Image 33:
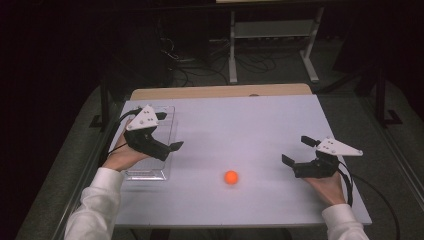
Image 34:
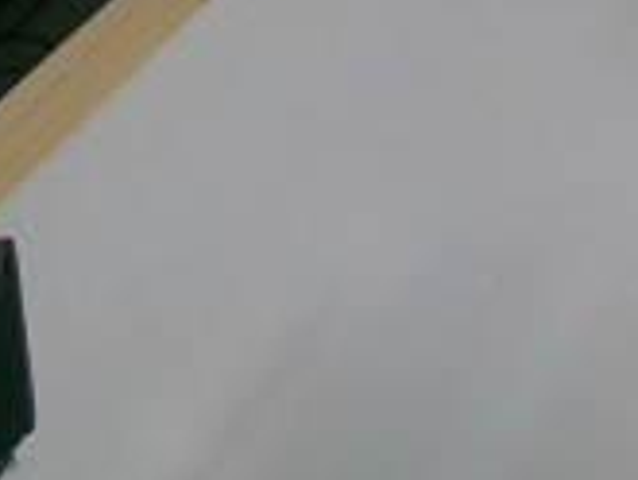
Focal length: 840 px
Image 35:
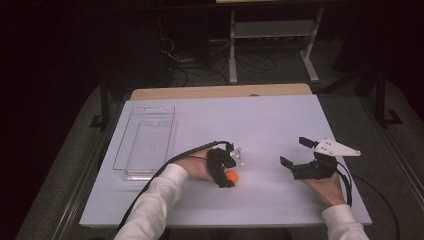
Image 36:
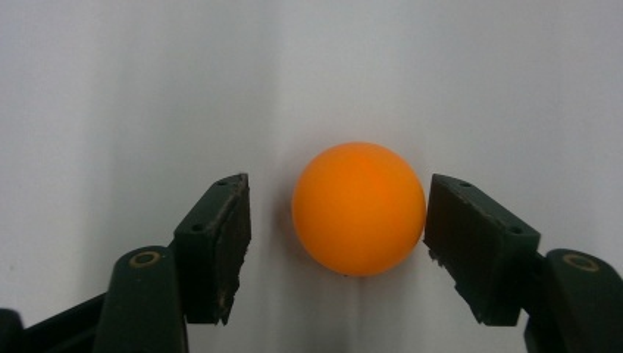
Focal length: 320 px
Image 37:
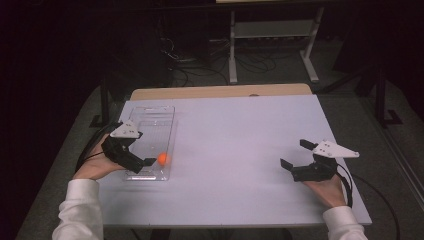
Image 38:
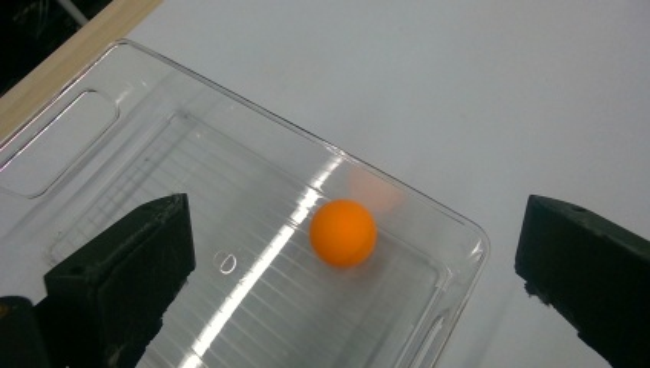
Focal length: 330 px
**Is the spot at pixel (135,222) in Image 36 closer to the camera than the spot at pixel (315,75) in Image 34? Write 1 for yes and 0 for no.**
1

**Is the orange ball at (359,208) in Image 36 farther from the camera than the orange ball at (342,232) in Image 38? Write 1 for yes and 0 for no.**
0

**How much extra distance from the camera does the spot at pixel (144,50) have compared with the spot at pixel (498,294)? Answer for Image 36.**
6.5cm.

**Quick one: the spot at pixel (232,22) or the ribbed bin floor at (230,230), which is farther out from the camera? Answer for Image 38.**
The spot at pixel (232,22).

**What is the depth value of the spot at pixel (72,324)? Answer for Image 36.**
5.9cm.

